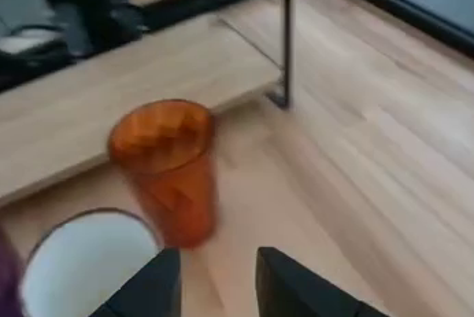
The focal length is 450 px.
[request] Should the operator aim the camera further right or left to push the mug near <84, 275> out of the frame sooner?
[reply] right
[request] Turning the photo upside down by spinning it 180 degrees, on which side would the mug near <84, 275> appear, right or left?
[reply] right
